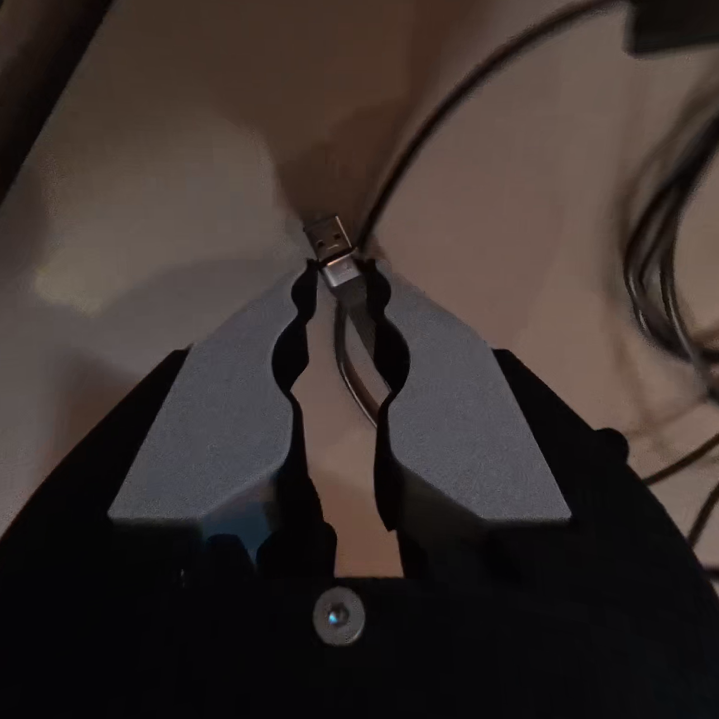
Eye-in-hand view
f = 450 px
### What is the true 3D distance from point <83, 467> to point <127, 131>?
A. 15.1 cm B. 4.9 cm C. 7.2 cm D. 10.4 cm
D.

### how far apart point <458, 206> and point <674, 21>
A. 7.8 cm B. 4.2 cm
A.

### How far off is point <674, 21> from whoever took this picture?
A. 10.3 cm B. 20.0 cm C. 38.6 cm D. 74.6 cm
A.

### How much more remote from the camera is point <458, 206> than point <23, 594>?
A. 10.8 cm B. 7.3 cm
A.

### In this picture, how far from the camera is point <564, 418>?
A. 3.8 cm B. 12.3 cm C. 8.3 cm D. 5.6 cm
C.

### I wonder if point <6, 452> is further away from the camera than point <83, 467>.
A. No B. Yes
B.

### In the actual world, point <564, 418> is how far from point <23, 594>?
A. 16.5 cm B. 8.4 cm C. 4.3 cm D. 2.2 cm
B.

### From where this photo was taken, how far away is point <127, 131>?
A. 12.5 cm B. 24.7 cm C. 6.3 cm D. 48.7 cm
A.

